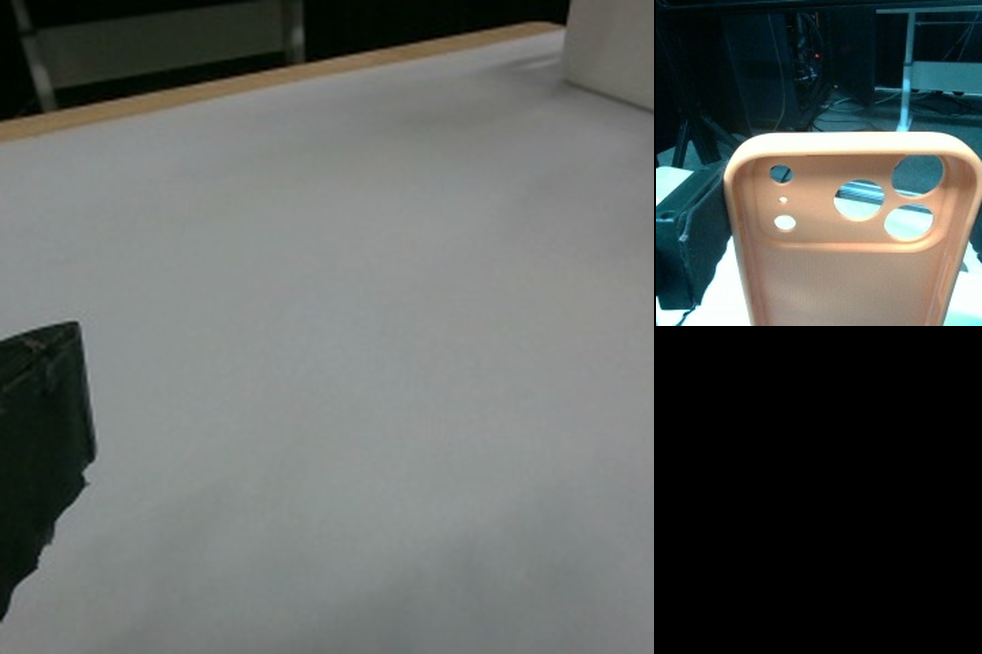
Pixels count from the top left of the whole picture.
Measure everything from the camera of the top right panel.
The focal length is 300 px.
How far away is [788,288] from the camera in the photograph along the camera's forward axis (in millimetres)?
111

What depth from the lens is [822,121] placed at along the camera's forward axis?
1.891 metres

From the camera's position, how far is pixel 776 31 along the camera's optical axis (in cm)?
132.3

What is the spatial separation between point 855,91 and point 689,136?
3.229 feet

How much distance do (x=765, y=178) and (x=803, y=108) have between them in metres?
1.701

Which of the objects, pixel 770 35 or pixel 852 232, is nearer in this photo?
pixel 852 232

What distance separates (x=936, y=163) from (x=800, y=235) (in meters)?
1.474

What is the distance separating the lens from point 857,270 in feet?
0.339

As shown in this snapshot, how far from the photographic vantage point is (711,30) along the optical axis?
1232 millimetres

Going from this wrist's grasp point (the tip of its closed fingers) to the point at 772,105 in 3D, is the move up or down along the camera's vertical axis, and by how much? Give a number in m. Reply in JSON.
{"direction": "up", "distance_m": 0.314}

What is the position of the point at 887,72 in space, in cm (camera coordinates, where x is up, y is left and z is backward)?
(60.3, -45.7, -196.8)

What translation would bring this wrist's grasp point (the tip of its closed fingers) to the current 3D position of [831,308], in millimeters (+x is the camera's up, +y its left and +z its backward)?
(-51, 3, -4)

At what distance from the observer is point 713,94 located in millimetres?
1460

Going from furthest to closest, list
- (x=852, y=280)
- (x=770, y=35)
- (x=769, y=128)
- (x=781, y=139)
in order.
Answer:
(x=769, y=128)
(x=770, y=35)
(x=852, y=280)
(x=781, y=139)

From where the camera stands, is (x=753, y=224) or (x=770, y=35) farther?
(x=770, y=35)

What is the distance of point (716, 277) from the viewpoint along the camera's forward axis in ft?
1.177

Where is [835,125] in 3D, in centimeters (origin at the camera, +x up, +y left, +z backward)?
(23.2, -10.5, -183.5)

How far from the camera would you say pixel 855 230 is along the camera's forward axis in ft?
0.318

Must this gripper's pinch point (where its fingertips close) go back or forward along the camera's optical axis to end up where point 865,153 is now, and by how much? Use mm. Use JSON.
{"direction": "back", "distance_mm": 33}

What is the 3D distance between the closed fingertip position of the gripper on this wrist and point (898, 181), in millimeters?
1326

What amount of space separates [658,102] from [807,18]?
1038 mm

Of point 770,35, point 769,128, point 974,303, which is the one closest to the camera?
point 974,303

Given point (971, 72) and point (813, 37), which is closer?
point (971, 72)

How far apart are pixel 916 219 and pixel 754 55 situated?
1.205 m

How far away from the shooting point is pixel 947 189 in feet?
0.299

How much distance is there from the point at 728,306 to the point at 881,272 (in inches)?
11.17

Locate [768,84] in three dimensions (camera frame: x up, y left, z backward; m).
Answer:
(0.396, 0.258, -1.493)
